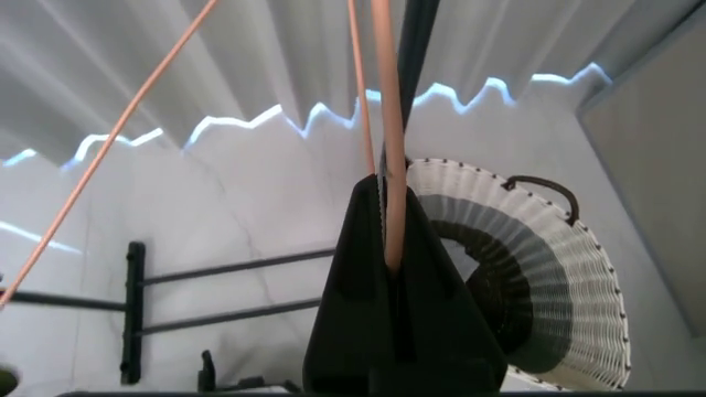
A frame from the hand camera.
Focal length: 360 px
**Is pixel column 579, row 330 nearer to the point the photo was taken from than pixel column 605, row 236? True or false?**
True.

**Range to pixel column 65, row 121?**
113.6 cm.

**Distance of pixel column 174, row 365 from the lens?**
100.6 cm.

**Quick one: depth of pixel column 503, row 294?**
97.4 cm.

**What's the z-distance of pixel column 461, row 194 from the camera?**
81.6 cm.

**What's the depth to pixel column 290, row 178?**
120.7 cm.

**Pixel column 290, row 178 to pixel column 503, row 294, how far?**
74.3 cm.

